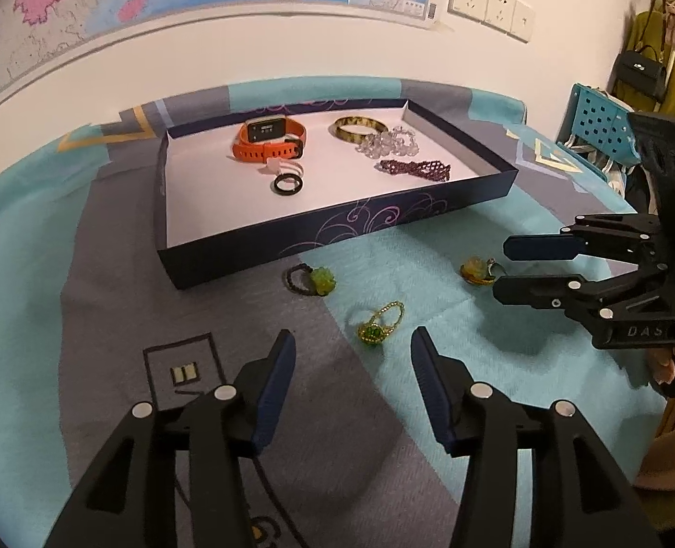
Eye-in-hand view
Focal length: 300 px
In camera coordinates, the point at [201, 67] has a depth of 10 inches.
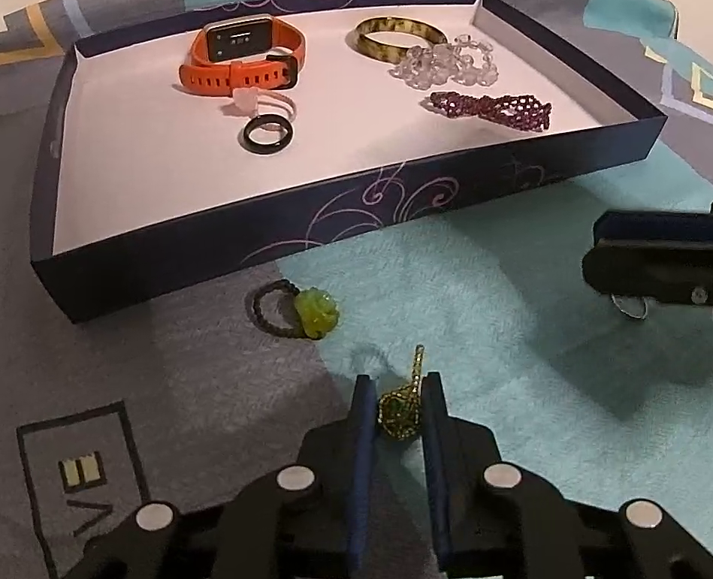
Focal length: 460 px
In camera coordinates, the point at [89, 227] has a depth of 6 inches.
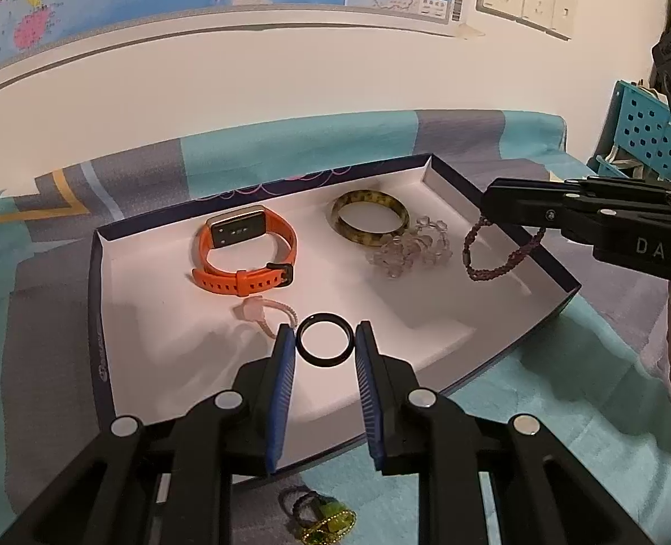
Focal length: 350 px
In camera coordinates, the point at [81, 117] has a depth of 8 inches.
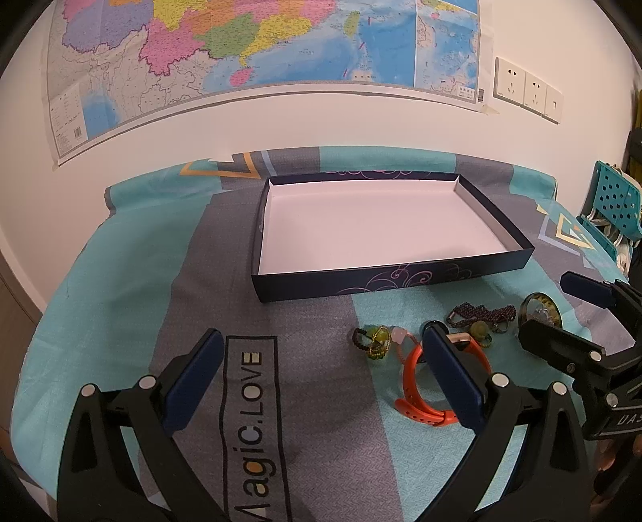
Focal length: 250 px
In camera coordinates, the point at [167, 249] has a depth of 10 inches.
